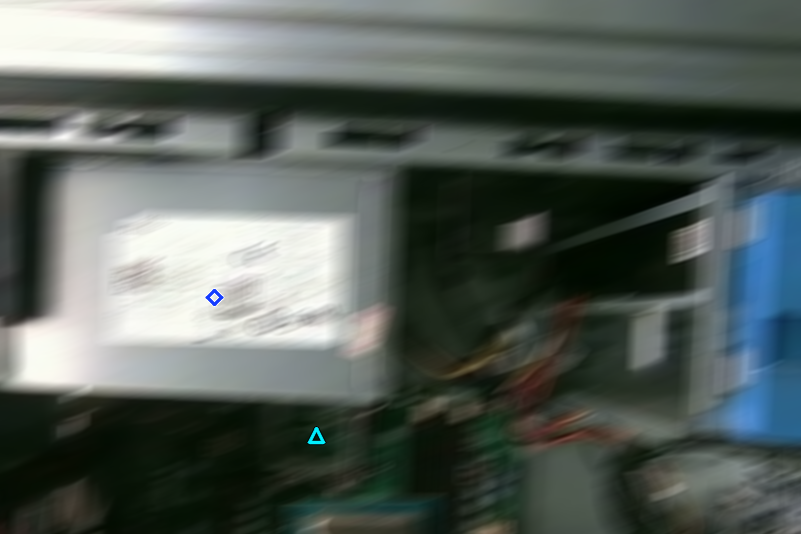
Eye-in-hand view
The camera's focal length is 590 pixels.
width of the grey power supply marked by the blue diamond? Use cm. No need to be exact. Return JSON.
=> {"answer_cm": 8}
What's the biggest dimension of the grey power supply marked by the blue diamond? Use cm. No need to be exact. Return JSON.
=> {"answer_cm": 12}
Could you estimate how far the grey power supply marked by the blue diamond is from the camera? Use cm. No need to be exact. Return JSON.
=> {"answer_cm": 20}
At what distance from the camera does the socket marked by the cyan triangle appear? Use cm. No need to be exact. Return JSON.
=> {"answer_cm": 34}
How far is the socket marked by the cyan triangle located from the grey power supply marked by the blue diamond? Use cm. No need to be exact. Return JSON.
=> {"answer_cm": 16}
